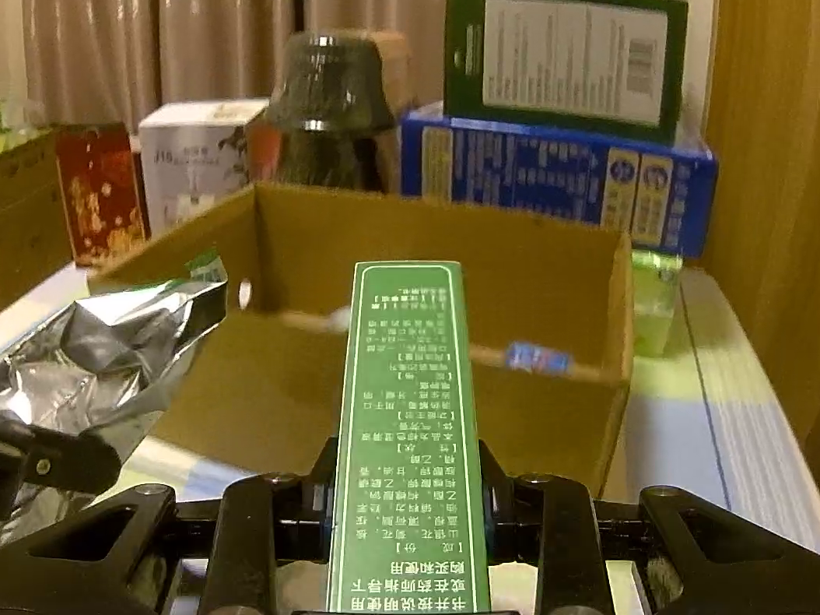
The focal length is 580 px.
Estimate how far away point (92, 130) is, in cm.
140.6
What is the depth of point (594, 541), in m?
0.074
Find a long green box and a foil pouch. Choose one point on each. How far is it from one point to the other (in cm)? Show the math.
Long green box: at (408, 510), depth ≈ 9.7 cm
Foil pouch: at (105, 366), depth ≈ 18.4 cm
Gap in the image plane ≈ 10.6 cm
Depth gap = 18.4 - 9.7 = 8.7 cm
Straight-line distance = √(gap in the image plane² + depth gap²) = √(10.6² + 8.7²) = 13.7 cm
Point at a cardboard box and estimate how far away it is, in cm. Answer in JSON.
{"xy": [646, 190], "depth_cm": 44.6}
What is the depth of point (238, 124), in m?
0.534
